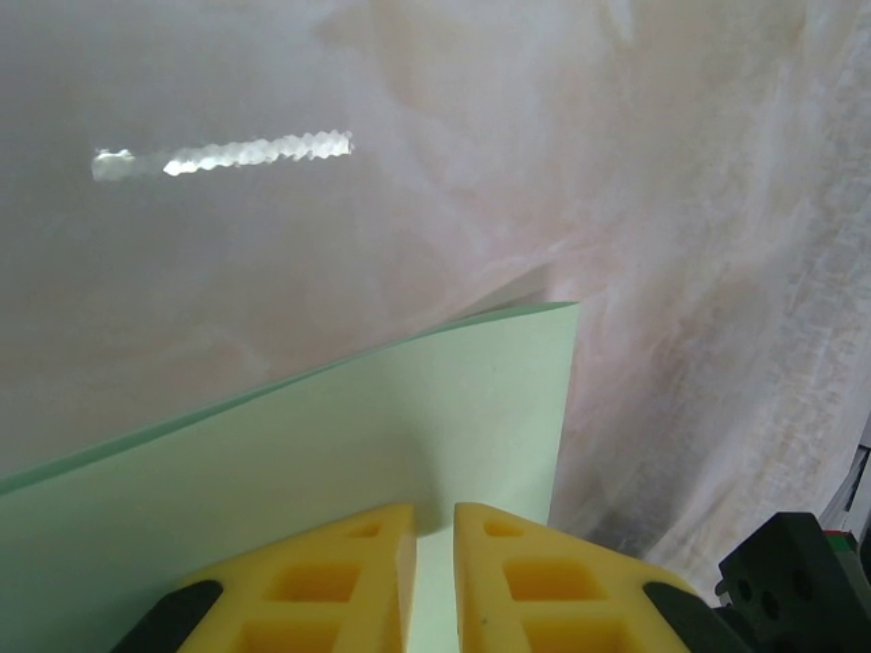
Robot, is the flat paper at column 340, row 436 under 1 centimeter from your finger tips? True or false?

False

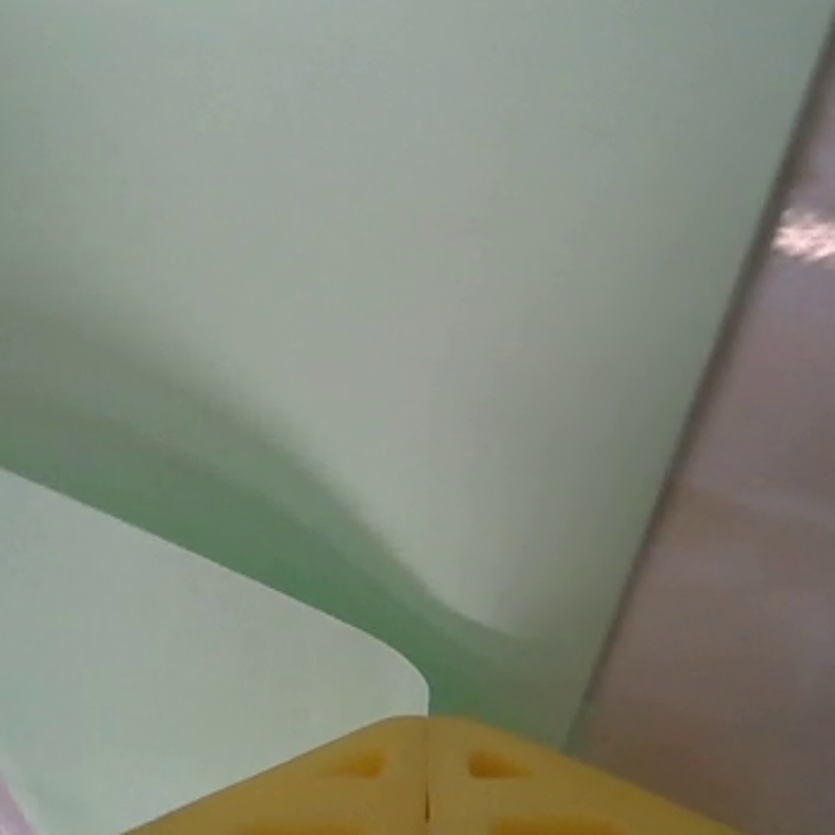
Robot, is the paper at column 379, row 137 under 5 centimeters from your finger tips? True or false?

False

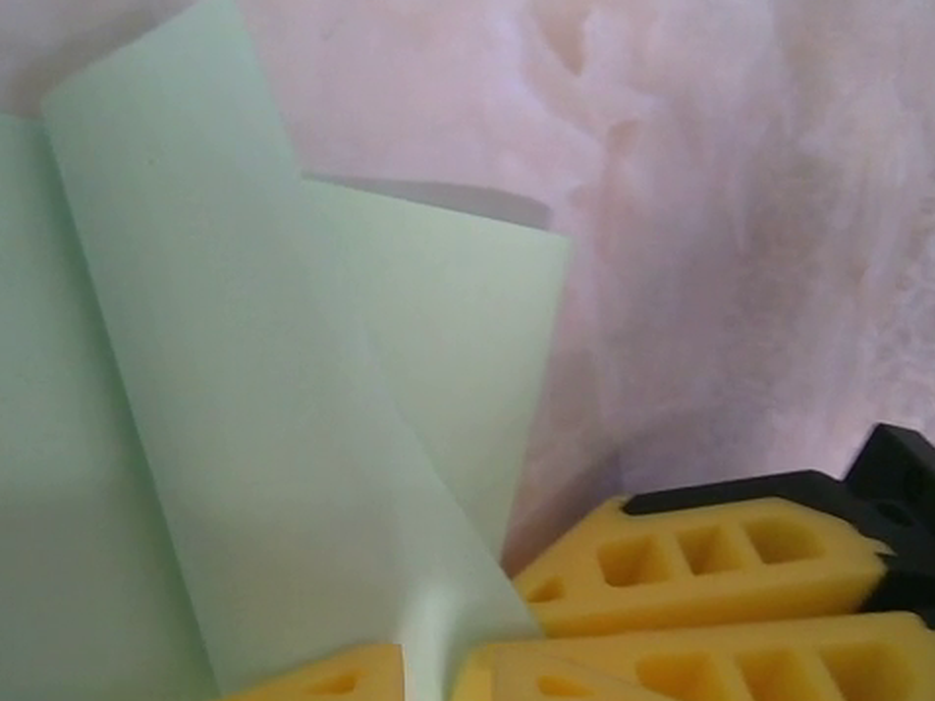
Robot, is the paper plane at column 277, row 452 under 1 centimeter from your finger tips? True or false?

False

